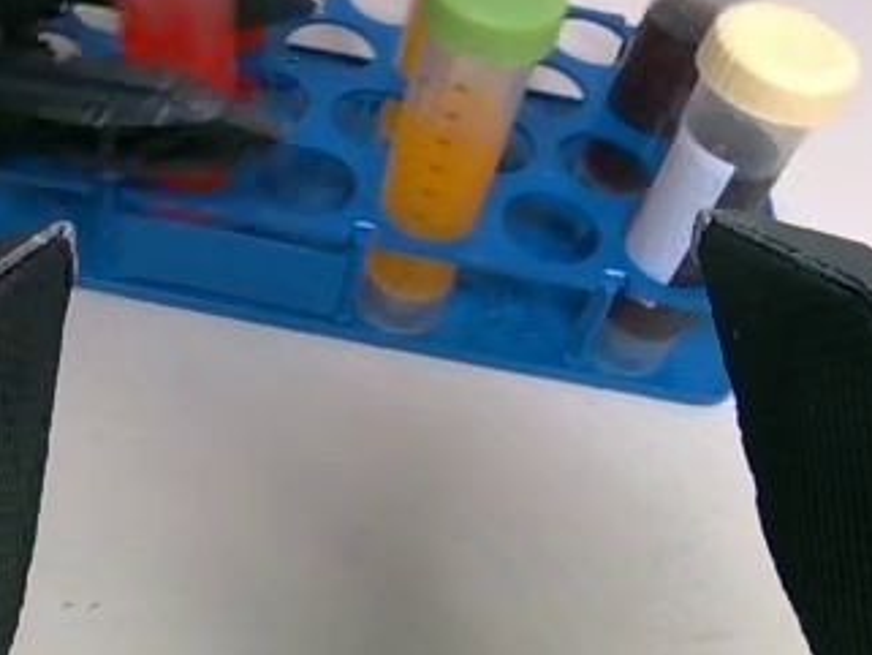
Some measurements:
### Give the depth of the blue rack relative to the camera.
approximately 292 millimetres

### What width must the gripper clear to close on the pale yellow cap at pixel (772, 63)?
approximately 32 millimetres

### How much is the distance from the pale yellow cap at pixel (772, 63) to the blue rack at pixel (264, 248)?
approximately 133 millimetres

